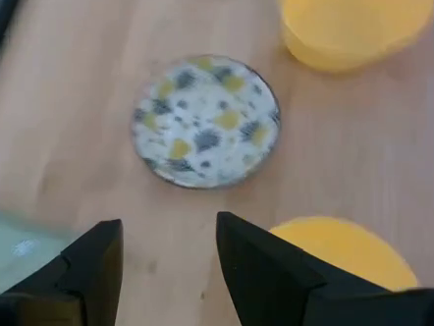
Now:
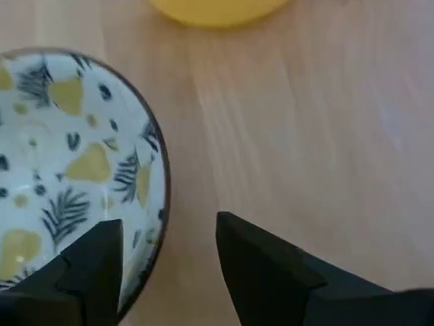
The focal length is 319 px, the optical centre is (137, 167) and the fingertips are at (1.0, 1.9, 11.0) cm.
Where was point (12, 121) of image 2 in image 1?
[199, 86]
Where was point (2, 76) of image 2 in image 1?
[207, 64]
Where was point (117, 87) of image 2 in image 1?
[264, 89]
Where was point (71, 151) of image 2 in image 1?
[220, 110]
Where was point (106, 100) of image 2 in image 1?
[254, 92]
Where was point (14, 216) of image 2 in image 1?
[180, 131]
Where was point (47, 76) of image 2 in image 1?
[228, 71]
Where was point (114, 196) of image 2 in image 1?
[237, 138]
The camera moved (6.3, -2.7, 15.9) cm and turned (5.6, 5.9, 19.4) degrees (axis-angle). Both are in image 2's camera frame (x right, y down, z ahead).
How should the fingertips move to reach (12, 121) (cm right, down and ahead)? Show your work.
In image 1: (199, 86)
Lens distortion: small
With the camera's turn undone = (199, 86) rotated by (-5.6, -5.9, -19.4) degrees = (141, 109)
Parallax in x = 141 - 12 = 129 px
Pixels from centre = 141 - 137 = 4 px
Depth = (focal length × move right - pixels from centre × move ahead) / parallax = (319 × 6.3 - 4 × 15.9) / 129 = (2009.7 - 63.6) / 129 = 1946.1 / 129 = 15.1 cm
Right of the camera = (x - centre x) × depth / focal length = (12 - 137) × 15.1 / 319 = -5.9 cm
Down from the camera = (y - centre y) × depth / focal length = (121 - 167) × 15.1 / 319 = -2.2 cm
Offset = (right, down, depth) - fingertips = (-5.9, -2.2, 15.1) - (1.0, 1.9, 11.0) = (-6.9, -4.1, 4.1) cm
Between the fingers? no
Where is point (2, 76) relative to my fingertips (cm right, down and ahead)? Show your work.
In image 1: (207, 64)
Lens distortion: small
With the camera's turn undone = (207, 64) rotated by (-5.6, -5.9, -19.4) degrees = (141, 87)
Parallax in x = 141 - 2 = 139 px
Pixels from centre = 141 - 137 = 4 px
Depth = (focal length × move right - pixels from centre × move ahead) / parallax = (319 × 6.3 - 4 × 15.9) / 139 = (2009.7 - 63.6) / 139 = 1946.1 / 139 = 14.0 cm
Right of the camera = (x - centre x) × depth / focal length = (2 - 137) × 14.0 / 319 = -5.9 cm
Down from the camera = (y - centre y) × depth / focal length = (76 - 167) × 14.0 / 319 = -4.0 cm
Offset = (right, down, depth) - fingertips = (-5.9, -4.0, 14.0) - (1.0, 1.9, 11.0) = (-6.9, -5.9, 3.0) cm
Between the fingers? no
